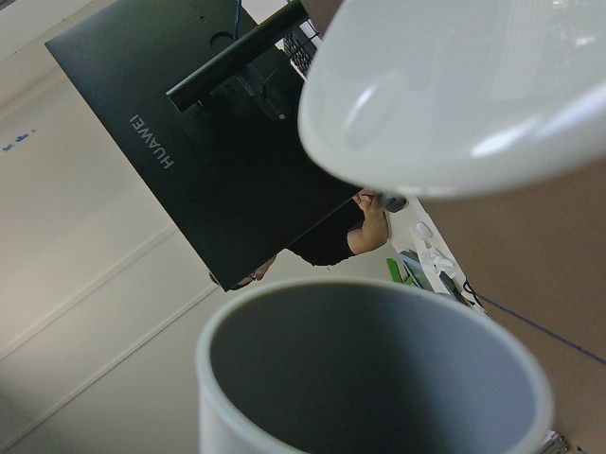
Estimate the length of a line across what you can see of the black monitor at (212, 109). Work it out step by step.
Actual size ≈ 31.2 cm
Endpoints: (135, 167), (286, 56)
Size in pixels = sqrt((286 - 135)^2 + (167 - 56)^2) = 187 px
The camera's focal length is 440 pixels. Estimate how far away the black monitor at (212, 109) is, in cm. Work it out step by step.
Distance from the camera = focal length * actual size / size in pixels = 440 * 31.2 / 187 = 73.4 cm
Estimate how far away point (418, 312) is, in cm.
14.0
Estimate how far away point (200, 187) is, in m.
0.70
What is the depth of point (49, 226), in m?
2.34
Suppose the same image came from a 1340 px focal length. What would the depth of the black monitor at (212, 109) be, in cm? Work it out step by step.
Distance from the camera = focal length * actual size / size in pixels = 1340 * 31.2 / 187 = 223.6 cm
